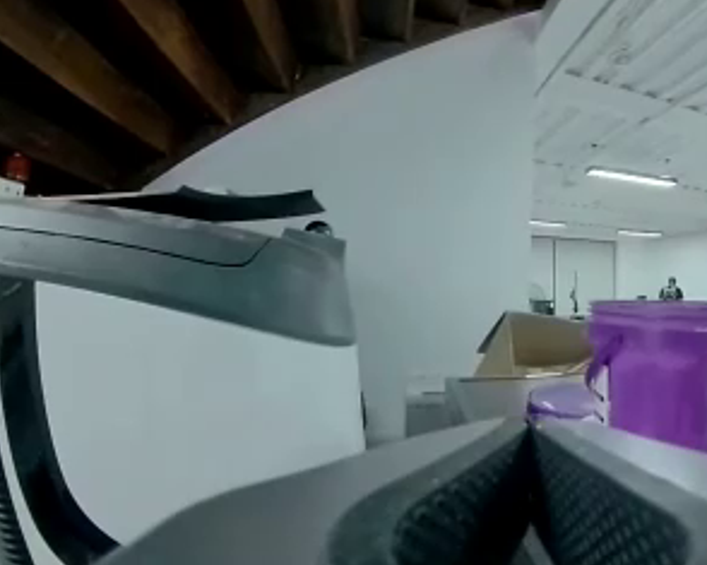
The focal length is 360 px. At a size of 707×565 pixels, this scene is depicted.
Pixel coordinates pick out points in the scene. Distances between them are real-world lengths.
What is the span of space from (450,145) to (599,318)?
1431mm

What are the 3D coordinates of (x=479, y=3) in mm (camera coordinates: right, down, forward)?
(479, -1333, 1379)

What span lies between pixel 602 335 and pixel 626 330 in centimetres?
2.6

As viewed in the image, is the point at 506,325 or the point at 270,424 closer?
the point at 270,424

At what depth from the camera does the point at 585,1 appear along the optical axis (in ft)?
3.617

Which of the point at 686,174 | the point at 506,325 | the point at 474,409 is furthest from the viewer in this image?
the point at 686,174

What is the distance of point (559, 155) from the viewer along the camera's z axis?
128.66 inches

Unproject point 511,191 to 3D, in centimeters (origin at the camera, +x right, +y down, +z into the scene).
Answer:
(70.2, -42.7, 153.3)

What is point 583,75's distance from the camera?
76.20 inches

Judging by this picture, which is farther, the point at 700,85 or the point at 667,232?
the point at 667,232

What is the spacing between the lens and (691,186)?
2868 mm

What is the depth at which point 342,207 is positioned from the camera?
1.534 m

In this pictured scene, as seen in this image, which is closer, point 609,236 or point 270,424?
point 270,424

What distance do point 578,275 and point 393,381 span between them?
4.220 meters

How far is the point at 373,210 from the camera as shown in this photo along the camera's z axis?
1.534 m

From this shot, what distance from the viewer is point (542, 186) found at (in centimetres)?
372.5

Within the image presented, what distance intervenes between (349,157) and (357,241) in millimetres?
350

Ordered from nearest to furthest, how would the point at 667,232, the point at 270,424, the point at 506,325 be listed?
the point at 270,424, the point at 506,325, the point at 667,232

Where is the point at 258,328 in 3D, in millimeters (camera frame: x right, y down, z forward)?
(-74, 35, 306)

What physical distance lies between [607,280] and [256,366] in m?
5.561

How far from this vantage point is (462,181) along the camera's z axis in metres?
1.525

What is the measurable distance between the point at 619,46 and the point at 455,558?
2.573m

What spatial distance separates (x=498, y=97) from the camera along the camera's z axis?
1.486 m
